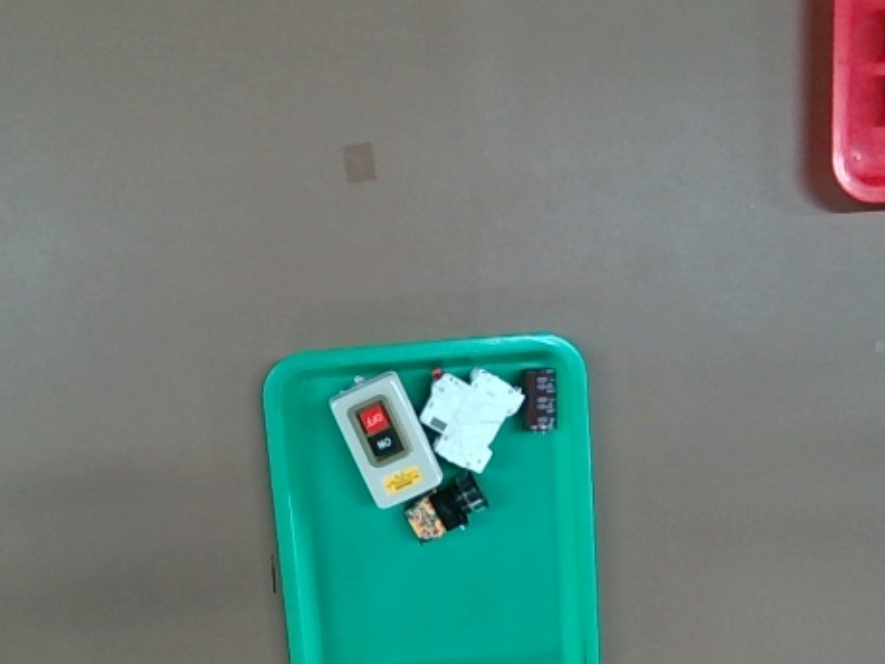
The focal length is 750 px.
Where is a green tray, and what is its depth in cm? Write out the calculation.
Location: (456, 628)
Edge pixels: (280, 546), (593, 521)
Span in the image = sqrt((593 - 280)**2 + (546 - 521)**2) = 314 px
Physical span ~ 26.2 cm
Distance from the camera = focal length * physical span / span in the image = 750 * 26.2 / 314 = 62.6 cm
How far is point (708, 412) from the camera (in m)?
0.637
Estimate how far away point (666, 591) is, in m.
0.660
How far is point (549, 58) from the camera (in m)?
0.595
